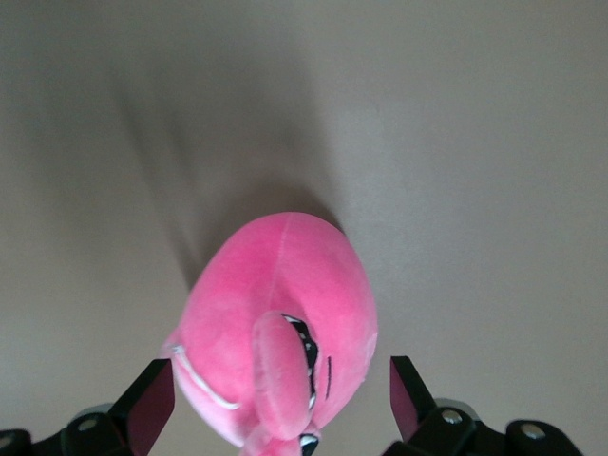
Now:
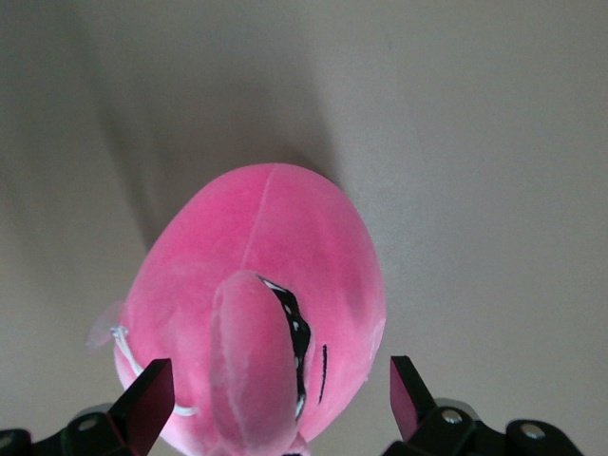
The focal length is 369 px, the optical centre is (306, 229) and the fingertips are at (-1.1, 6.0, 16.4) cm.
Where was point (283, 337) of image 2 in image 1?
[301, 357]
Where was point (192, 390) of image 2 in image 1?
[236, 391]
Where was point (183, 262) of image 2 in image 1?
[224, 298]
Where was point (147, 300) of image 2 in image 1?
[199, 326]
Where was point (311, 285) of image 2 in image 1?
[318, 314]
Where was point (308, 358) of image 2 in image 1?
[317, 367]
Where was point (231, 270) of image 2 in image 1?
[261, 306]
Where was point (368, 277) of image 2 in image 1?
[361, 304]
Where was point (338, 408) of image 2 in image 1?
[342, 402]
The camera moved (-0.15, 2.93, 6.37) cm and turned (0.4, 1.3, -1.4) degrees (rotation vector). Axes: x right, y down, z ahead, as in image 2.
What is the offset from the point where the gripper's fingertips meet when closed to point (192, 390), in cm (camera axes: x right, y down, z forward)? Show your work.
In image 1: (236, 391)
Lens distortion: small
Corrected for the turn = (236, 391) rotated by (-0.4, -1.3, 1.4) degrees = (223, 393)
Parallax in x = 223 - 192 = 31 px
Pixels from centre = 223 - 306 = -83 px
Depth = (focal length * move right - pixels from centre * move ahead) / parallax = (369 * (-0.15) - (-83) * 6.37) / 31 = (-55.35 - (-528.71)) / 31 = 473.36 / 31 = 15.3 cm
Right of the camera = (x - centre x) * depth / focal length = (192 - 306) * 15.3 / 369 = -4.7 cm
Down from the camera = (y - centre y) * depth / focal length = (390 - 229) * 15.3 / 369 = 6.7 cm
Offset = (right, down, depth) - fingertips = (-4.7, 6.7, 15.3) - (-1.1, 6.0, 16.4) = (-3.6, 0.7, -1.1) cm
Would closing now pinch that exact spot? maybe
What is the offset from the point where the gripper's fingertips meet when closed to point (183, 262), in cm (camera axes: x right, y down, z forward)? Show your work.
In image 1: (224, 298)
Lens distortion: small
Corrected for the turn = (224, 298) rotated by (-0.4, -1.3, 1.4) degrees = (213, 299)
Parallax in y = 299 - 262 = 37 px
Pixels from centre = 299 - 229 = 70 px
Depth = (focal length * move down - pixels from centre * move ahead) / parallax = (369 * 2.93 - 70 * 6.37) / 37 = (1081.17 - 445.9) / 37 = 635.27 / 37 = 17.2 cm
Right of the camera = (x - centre x) * depth / focal length = (183 - 306) * 17.2 / 369 = -5.7 cm
Down from the camera = (y - centre y) * depth / focal length = (262 - 229) * 17.2 / 369 = 1.5 cm
Offset = (right, down, depth) - fingertips = (-5.7, 1.5, 17.2) - (-1.1, 6.0, 16.4) = (-4.6, -4.5, 0.8) cm
Would closing now pinch that exact spot? no
